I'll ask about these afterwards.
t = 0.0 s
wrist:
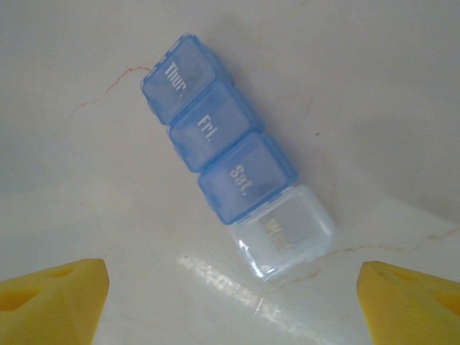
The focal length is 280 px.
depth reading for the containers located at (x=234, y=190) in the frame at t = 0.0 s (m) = 0.126
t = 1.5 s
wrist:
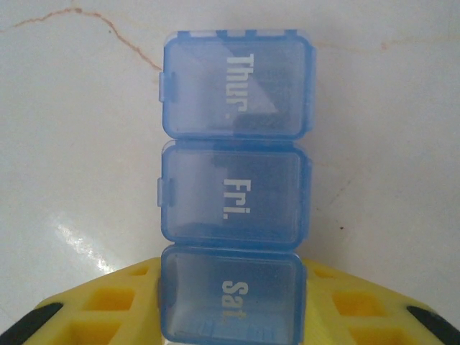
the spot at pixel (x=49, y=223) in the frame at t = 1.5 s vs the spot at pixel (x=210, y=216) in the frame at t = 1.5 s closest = spot at pixel (x=210, y=216) in the frame at t = 1.5 s
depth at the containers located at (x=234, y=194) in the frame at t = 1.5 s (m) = 0.076
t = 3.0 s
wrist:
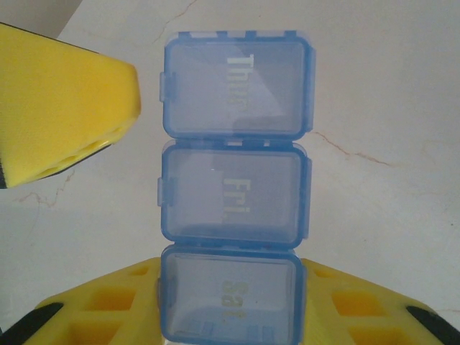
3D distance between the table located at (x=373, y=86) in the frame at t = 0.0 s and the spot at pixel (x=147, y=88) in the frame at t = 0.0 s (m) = 0.105
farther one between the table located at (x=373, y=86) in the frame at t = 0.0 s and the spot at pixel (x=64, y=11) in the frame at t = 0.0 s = spot at pixel (x=64, y=11) in the frame at t = 0.0 s
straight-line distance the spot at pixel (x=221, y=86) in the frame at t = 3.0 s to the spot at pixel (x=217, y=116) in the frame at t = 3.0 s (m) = 0.008
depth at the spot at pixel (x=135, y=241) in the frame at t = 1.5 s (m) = 0.103
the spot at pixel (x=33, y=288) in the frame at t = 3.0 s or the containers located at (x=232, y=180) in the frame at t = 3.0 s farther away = spot at pixel (x=33, y=288) in the frame at t = 3.0 s
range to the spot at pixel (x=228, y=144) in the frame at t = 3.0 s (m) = 0.076
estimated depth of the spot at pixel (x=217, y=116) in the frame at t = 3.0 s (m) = 0.076
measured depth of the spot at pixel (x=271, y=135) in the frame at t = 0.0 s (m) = 0.139
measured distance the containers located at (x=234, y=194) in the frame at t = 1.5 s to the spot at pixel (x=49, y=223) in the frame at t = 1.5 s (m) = 0.078
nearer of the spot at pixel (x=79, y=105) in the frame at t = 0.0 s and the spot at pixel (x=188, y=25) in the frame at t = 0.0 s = spot at pixel (x=188, y=25) in the frame at t = 0.0 s
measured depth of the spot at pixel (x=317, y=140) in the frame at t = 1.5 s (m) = 0.093
